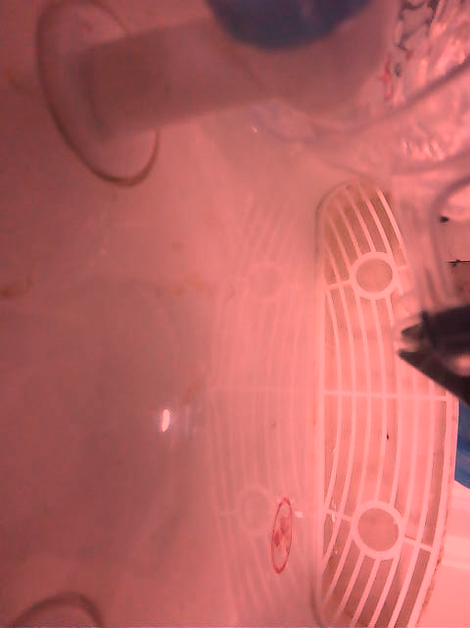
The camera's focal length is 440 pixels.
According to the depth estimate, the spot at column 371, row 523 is 212 millimetres from the camera.
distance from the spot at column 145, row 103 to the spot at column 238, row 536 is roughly 123 millimetres
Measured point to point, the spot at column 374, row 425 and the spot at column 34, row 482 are 184 millimetres apart.
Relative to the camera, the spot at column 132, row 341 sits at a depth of 90 millimetres.
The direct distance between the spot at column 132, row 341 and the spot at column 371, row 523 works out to 177 millimetres.
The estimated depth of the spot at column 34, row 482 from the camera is 68 millimetres.
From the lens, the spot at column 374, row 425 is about 220 millimetres away.
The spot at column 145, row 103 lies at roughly 82 millimetres from the camera.
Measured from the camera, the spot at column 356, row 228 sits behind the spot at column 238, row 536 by 102 millimetres.
